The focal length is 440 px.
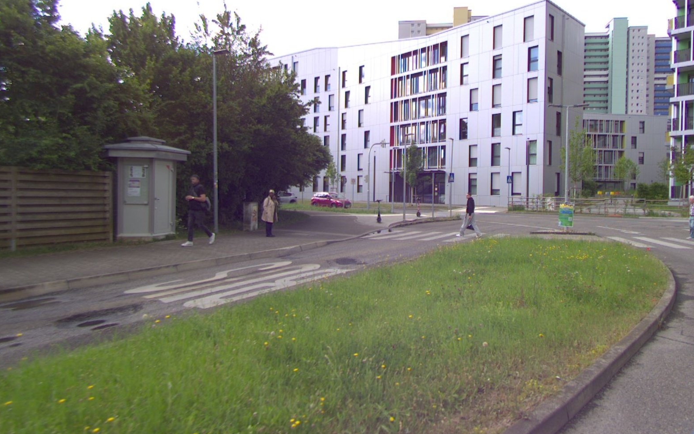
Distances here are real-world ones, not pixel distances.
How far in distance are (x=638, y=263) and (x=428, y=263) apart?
4.00 meters

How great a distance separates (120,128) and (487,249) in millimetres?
10978

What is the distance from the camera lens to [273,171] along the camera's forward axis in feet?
68.8

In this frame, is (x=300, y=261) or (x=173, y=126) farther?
(x=173, y=126)

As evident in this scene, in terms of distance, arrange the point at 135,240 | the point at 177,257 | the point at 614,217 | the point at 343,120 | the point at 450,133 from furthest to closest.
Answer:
1. the point at 343,120
2. the point at 450,133
3. the point at 614,217
4. the point at 135,240
5. the point at 177,257

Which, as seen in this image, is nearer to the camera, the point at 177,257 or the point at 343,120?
the point at 177,257

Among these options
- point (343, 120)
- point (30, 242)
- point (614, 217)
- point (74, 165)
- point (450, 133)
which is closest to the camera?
point (30, 242)

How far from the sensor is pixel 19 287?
6.99m

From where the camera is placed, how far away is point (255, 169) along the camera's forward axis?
19448 mm

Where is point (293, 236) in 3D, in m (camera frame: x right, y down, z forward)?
(-1.75, 0.62, 14.70)

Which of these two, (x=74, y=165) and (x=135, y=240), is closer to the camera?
(x=74, y=165)

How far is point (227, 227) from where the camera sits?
60.5 feet

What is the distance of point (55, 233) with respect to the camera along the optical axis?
10.7m

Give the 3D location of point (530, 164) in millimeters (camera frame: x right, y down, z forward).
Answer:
(17234, -4710, 40256)

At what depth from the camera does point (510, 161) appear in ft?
136

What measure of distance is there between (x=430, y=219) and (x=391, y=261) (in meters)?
18.1

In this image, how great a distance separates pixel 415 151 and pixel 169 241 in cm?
3464

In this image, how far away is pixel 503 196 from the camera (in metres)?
42.0

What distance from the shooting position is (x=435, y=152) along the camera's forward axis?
50.4m

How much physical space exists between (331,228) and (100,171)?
34.5 ft

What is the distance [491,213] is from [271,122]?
19.4 m

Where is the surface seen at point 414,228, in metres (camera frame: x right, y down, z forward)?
(3.30, 0.53, 21.30)

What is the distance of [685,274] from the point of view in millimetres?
8198
